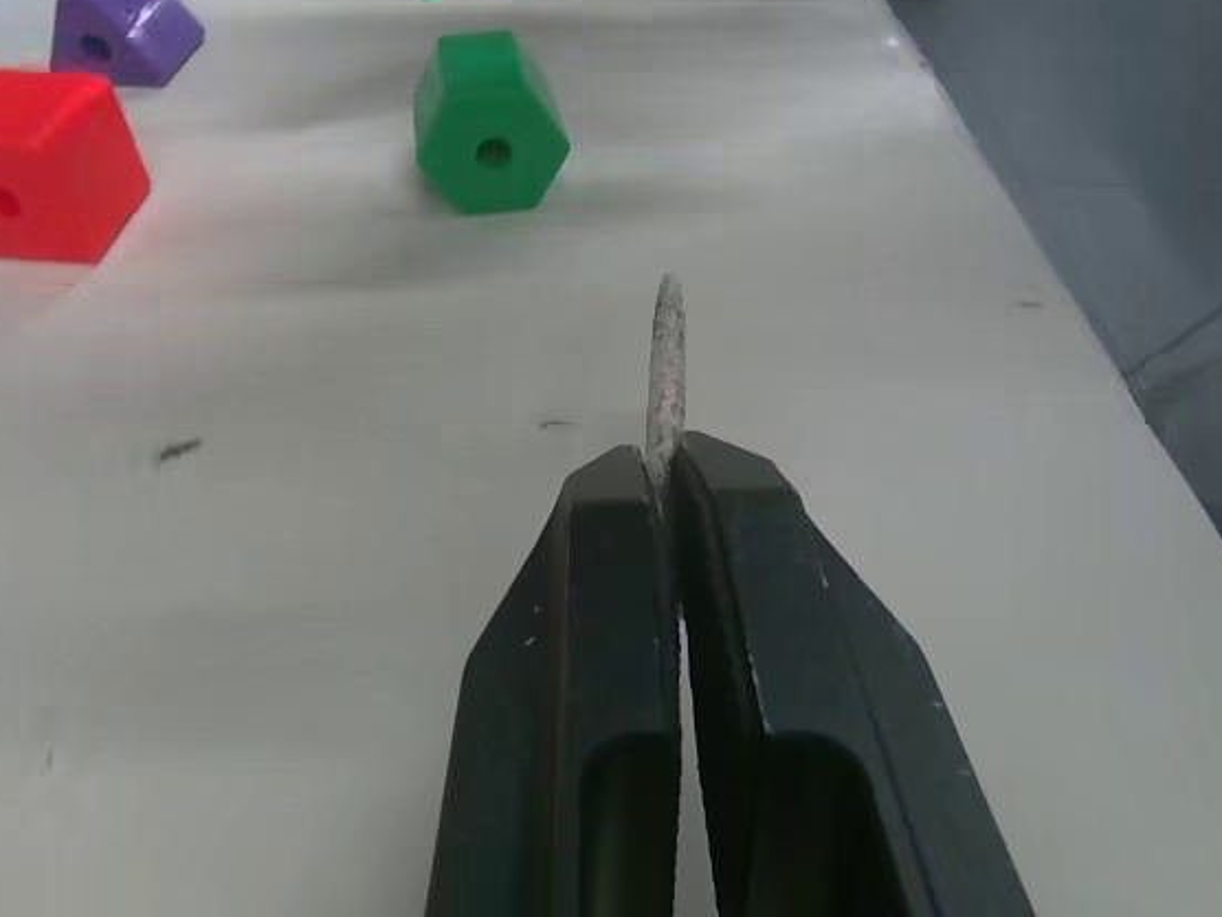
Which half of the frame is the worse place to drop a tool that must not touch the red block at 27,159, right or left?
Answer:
left
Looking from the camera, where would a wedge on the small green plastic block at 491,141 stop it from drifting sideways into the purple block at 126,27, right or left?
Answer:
left
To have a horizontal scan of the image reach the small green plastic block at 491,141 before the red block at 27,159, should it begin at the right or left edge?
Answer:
right
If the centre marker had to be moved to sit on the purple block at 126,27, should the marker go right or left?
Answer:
left
